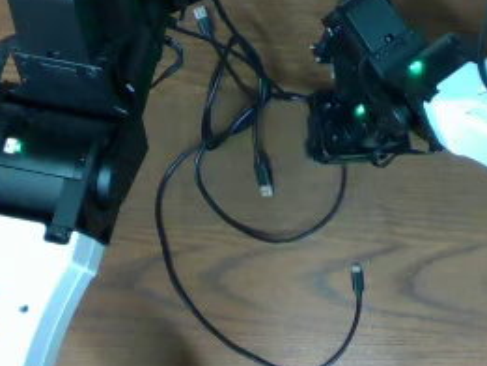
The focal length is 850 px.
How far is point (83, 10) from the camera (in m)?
0.425
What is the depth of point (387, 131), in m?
0.764
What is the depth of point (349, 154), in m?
0.802
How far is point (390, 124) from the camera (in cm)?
68.3
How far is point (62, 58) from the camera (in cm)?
44.5
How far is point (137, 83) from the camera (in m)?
0.488
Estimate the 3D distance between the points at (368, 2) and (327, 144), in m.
0.150
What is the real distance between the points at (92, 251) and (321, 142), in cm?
36.0
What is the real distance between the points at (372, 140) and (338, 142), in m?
0.033
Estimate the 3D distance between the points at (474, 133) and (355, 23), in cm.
15.8
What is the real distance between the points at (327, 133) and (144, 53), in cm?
31.4
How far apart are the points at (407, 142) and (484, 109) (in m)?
0.248
